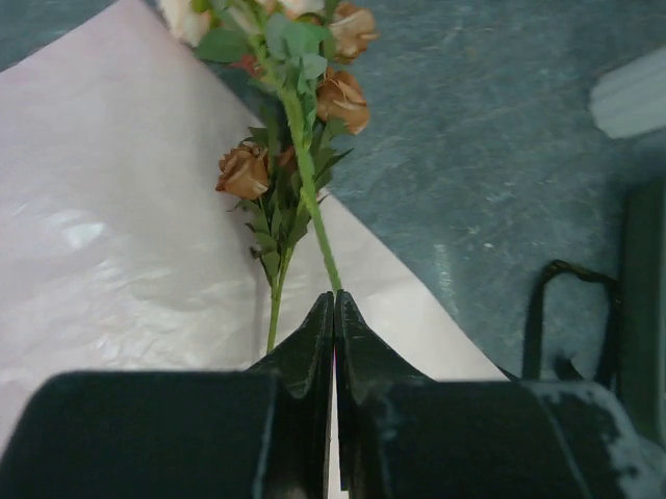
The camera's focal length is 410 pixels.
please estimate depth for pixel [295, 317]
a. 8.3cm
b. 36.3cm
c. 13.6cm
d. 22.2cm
b. 36.3cm
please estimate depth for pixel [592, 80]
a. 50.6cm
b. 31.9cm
a. 50.6cm
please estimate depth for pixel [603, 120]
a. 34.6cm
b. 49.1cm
b. 49.1cm
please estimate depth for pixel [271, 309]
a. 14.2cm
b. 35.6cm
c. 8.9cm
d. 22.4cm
b. 35.6cm
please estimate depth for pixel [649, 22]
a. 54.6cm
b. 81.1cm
a. 54.6cm
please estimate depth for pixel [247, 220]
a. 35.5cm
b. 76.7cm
a. 35.5cm
